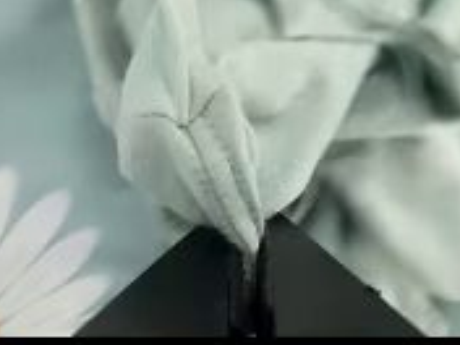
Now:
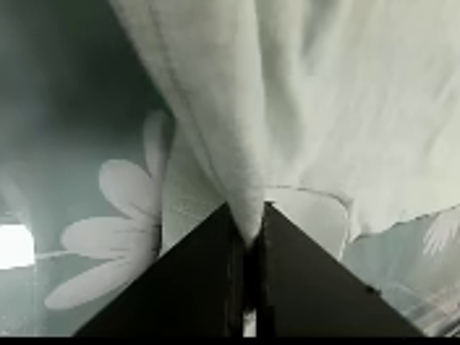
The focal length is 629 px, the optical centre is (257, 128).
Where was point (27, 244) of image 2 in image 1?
out of view
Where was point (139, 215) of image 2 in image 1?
out of view
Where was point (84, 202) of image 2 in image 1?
out of view
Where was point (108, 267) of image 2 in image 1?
out of view
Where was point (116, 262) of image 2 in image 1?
out of view
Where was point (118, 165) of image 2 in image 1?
out of view
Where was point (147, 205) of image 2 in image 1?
out of view
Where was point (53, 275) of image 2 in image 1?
out of view
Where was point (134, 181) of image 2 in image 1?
out of view
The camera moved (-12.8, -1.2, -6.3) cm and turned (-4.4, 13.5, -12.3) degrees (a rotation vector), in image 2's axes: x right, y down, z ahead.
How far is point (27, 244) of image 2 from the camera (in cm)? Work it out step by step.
Same point in image 1: out of view, so can't triangulate
Estimated depth ≈ 17.3 cm
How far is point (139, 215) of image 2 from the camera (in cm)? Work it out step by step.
Same point in image 1: out of view, so can't triangulate
Estimated depth ≈ 20.7 cm
